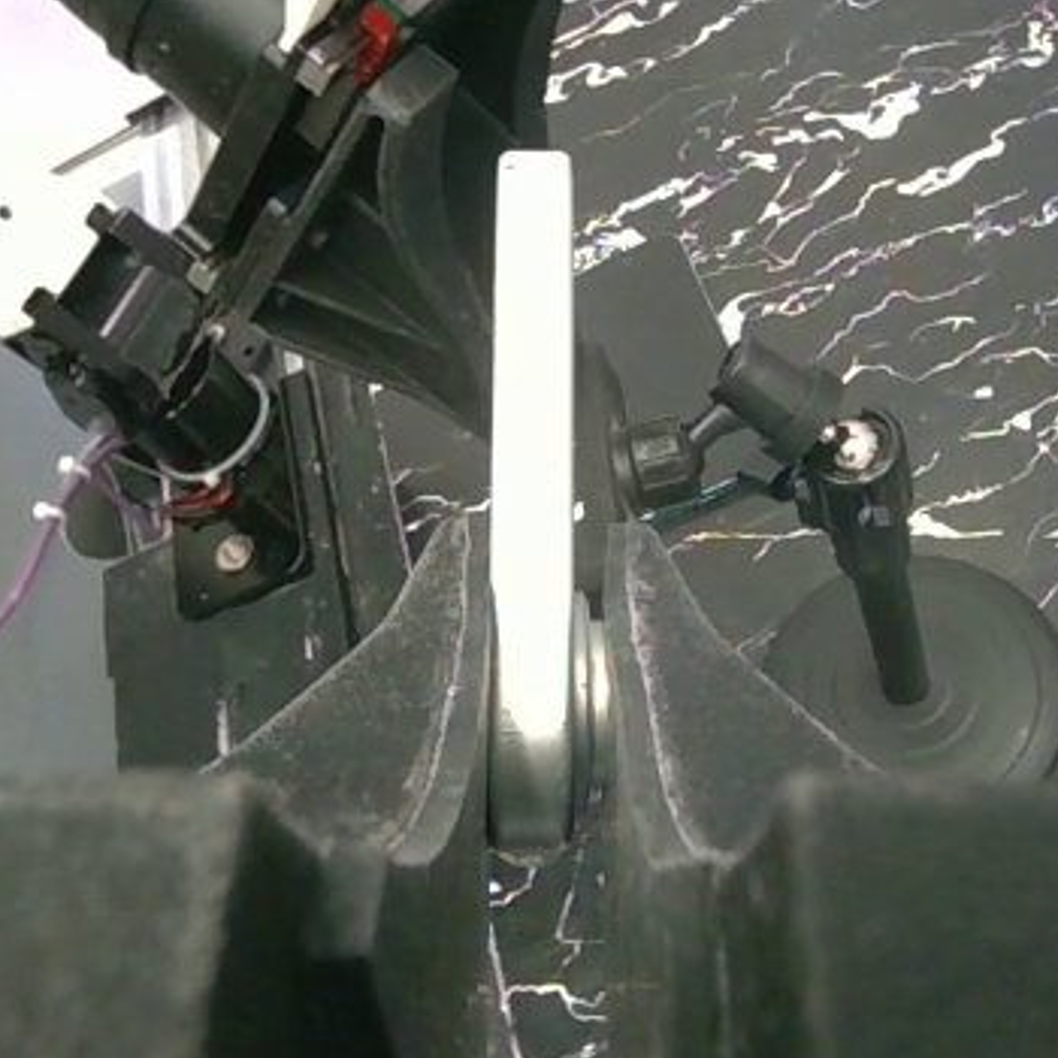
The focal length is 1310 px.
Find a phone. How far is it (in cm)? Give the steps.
Location: (533, 364)
Edges: (532, 152), (532, 847)
Size in pixels = 847 - 152 = 695 px
True size ≈ 6.6 cm
Depth = focal length · true size / size in pixels = 1310 · 6.6 / 695 = 12.4 cm
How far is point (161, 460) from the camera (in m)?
0.65
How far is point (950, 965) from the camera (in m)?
0.03
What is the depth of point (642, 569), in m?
0.12
